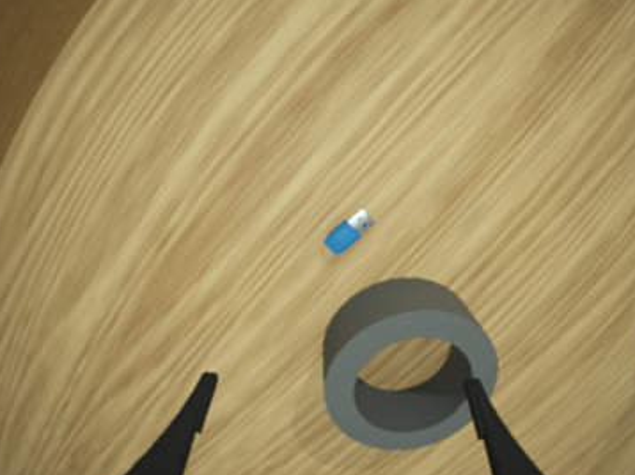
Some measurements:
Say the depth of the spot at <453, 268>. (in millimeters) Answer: 264 mm.
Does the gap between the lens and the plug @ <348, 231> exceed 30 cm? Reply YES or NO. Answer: NO.
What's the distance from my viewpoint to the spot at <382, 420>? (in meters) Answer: 0.255 m.
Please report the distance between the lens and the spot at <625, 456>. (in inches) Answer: 13.4 in.
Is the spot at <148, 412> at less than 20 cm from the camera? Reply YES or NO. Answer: NO.
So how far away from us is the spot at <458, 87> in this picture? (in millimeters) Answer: 229 mm.
